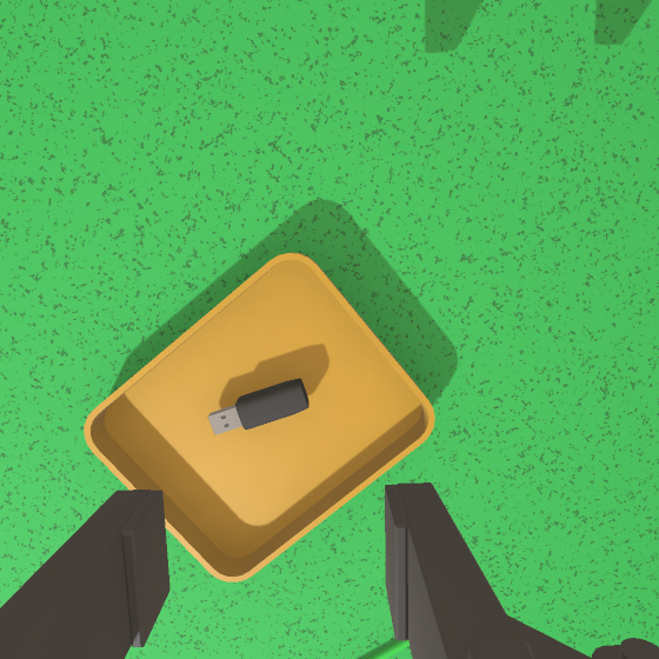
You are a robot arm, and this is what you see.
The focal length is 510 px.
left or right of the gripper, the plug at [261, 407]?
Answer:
Left.
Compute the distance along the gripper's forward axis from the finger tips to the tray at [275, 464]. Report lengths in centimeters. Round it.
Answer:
~10 cm.
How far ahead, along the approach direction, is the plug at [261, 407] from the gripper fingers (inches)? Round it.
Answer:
~4 in.
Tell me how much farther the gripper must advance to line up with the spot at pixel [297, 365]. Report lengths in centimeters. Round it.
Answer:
~10 cm.
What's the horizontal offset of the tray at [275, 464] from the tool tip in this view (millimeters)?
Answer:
Left: 11 mm.
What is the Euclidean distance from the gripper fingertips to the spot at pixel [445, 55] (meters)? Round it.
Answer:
~0.18 m.
